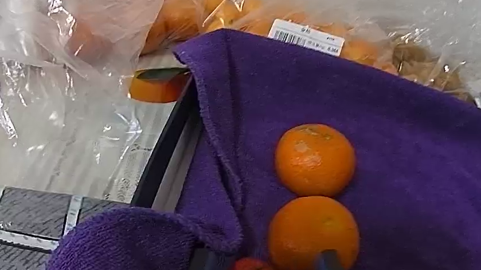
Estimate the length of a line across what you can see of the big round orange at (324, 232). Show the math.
Real size ≈ 3.9 cm
Edges: (268, 250), (356, 223)
Size in pixels = √((356 - 268)² + (250 - 223)²) = 92 px
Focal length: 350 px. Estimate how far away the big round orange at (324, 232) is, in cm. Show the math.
Distance = focal length · real size / size in pixels = 350 · 3.9 / 92 = 14.8 cm
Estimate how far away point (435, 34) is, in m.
0.29
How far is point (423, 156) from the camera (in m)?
0.23
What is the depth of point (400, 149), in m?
0.23
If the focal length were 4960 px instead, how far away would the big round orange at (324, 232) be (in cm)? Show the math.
Distance = focal length · real size / size in pixels = 4960 · 3.9 / 92 = 210.3 cm
